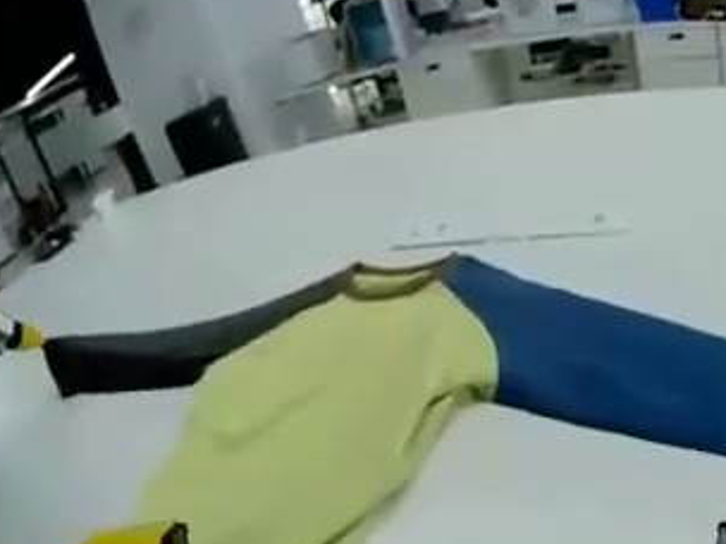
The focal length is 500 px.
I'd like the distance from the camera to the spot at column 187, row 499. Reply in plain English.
The depth of the spot at column 187, row 499 is 36.0 centimetres.
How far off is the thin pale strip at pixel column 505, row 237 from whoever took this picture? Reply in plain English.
The distance from the camera to the thin pale strip at pixel column 505, row 237 is 57.3 centimetres.
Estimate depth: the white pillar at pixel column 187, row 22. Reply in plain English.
The white pillar at pixel column 187, row 22 lies at roughly 270.0 centimetres from the camera.
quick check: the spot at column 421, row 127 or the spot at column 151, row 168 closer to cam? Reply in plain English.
The nearer to the camera, of the spot at column 421, row 127 and the spot at column 151, row 168, is the spot at column 421, row 127.
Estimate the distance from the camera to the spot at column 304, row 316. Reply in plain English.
The camera sees the spot at column 304, row 316 at a depth of 56.5 centimetres.
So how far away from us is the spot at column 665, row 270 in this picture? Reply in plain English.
The estimated depth of the spot at column 665, row 270 from the camera is 41.8 centimetres.
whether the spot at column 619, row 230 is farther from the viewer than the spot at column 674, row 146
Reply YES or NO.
NO
